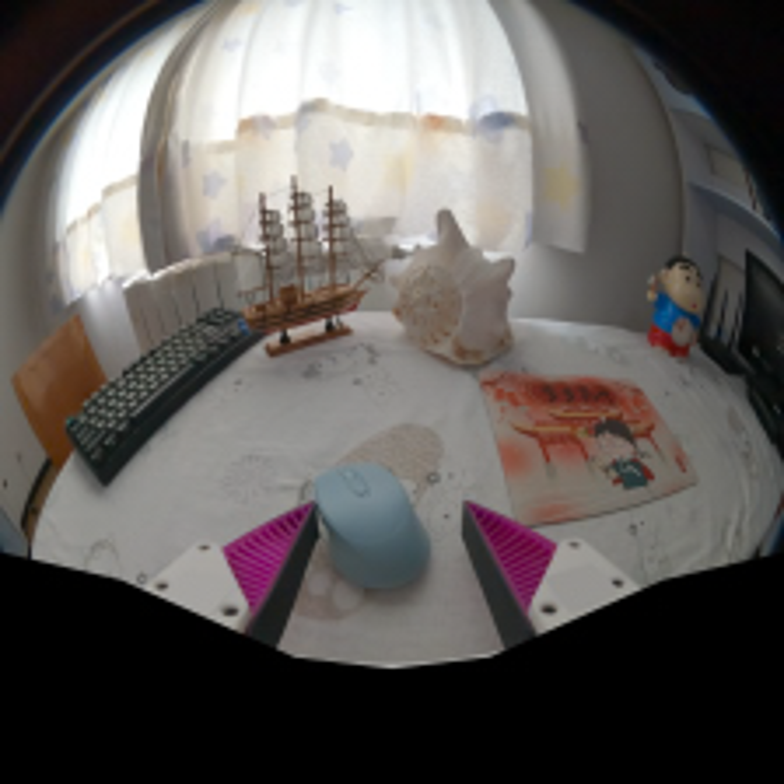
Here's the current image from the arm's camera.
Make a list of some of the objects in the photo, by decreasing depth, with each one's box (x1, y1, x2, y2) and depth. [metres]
wooden model sailing ship: [238, 178, 385, 357]; 0.377 m
white conch shell: [385, 210, 514, 364]; 0.362 m
red illustrated mouse pad: [480, 371, 696, 525]; 0.254 m
cartoon boy figurine: [595, 420, 654, 490]; 0.249 m

